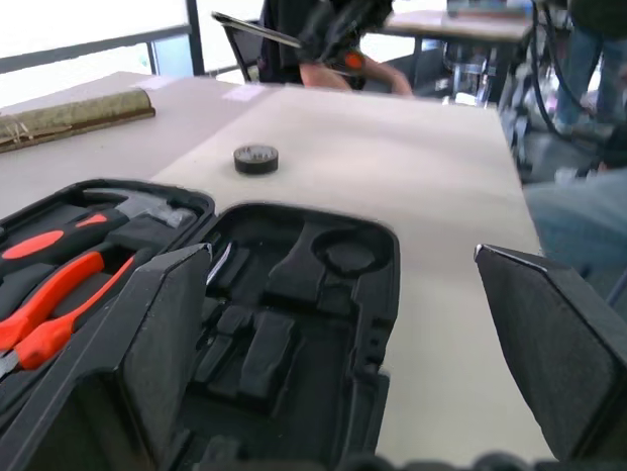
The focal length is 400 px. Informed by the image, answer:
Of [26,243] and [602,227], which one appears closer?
[26,243]

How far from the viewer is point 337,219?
0.31 metres

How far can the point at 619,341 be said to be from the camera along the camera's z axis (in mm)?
61

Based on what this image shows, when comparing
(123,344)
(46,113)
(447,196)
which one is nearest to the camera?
(123,344)

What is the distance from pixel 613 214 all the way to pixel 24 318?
1035mm

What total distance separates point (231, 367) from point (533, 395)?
16.0 cm

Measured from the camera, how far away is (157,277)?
2.96 inches

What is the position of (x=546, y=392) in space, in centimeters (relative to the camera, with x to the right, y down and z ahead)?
(4.3, 2.9, 7.3)

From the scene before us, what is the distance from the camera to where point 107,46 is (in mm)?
1021

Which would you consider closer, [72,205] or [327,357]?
[327,357]

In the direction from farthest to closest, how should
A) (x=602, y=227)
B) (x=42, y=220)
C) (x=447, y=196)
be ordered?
(x=602, y=227), (x=447, y=196), (x=42, y=220)

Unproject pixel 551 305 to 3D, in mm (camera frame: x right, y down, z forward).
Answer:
(44, 13, 72)

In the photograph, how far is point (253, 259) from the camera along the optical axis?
11.11 inches

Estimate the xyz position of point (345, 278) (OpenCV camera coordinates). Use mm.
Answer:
(21, 29, 267)

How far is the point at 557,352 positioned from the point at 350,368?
13.8 centimetres

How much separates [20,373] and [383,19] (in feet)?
1.23

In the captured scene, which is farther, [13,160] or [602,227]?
[602,227]

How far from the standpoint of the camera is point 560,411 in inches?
2.72

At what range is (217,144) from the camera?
0.52 metres

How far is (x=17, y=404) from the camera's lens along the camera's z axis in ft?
0.57

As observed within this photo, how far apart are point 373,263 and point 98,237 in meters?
0.20

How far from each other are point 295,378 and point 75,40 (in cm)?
106.7

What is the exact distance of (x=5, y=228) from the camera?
29.1cm
